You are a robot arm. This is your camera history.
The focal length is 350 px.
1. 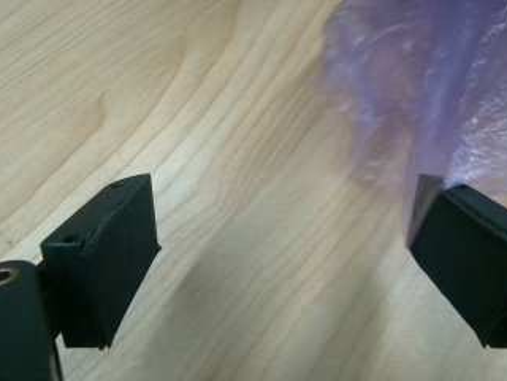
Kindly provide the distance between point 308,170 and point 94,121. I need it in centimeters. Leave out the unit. 9.3
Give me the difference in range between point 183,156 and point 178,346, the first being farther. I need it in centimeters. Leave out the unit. 3.2
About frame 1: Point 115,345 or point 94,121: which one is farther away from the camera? point 94,121
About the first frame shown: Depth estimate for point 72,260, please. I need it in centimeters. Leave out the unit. 6.4
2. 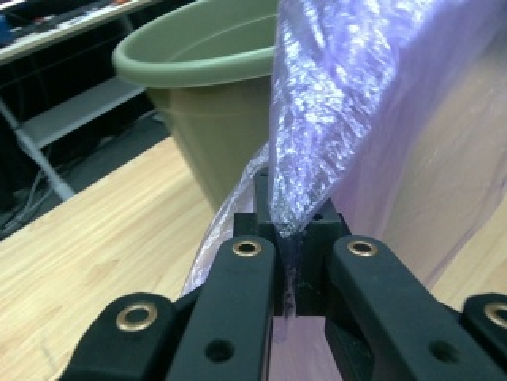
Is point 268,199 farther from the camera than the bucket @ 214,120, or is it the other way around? bucket @ 214,120
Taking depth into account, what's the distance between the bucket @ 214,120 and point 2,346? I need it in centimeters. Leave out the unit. 30.2
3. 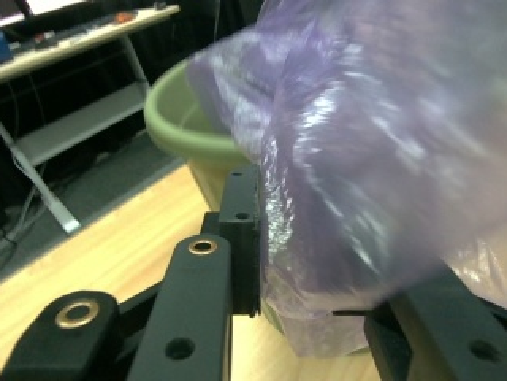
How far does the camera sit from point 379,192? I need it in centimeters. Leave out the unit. 7.5
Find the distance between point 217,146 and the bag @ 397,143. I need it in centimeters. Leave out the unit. 7.6
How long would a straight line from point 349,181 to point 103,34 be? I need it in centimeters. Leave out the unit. 160.9
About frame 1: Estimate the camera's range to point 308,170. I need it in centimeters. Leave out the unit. 13.5
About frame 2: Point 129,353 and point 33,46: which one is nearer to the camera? point 129,353
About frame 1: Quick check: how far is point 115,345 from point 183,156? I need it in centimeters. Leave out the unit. 7.1
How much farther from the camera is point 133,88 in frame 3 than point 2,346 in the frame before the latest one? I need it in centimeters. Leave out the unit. 170.1
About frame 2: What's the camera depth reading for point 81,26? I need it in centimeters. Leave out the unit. 138.0
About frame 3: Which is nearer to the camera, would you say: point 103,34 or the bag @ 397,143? bag @ 397,143
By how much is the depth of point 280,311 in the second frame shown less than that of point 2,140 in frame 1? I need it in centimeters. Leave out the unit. 5.6
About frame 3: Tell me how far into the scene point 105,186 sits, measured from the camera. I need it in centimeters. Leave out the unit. 188.5
